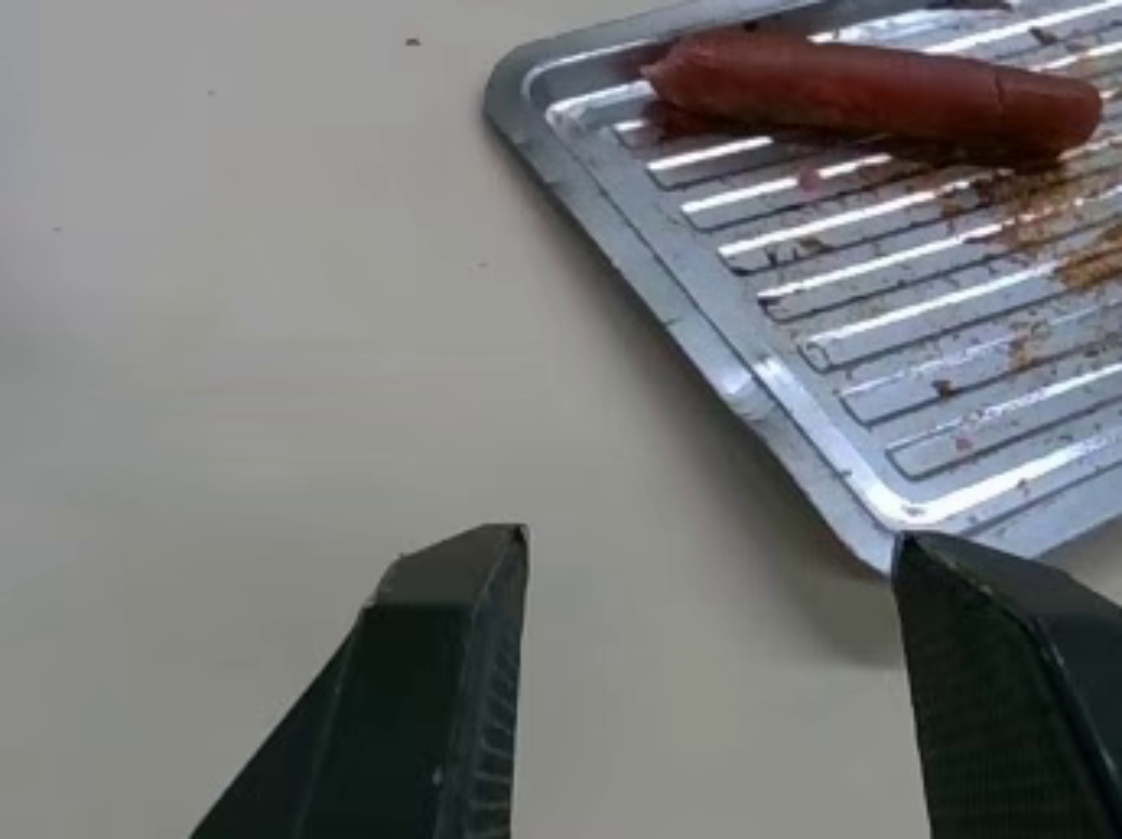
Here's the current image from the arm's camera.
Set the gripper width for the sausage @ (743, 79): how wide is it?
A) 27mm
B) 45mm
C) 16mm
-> C) 16mm
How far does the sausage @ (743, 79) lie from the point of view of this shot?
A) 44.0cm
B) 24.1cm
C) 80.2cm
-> B) 24.1cm
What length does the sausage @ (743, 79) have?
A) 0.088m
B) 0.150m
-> A) 0.088m
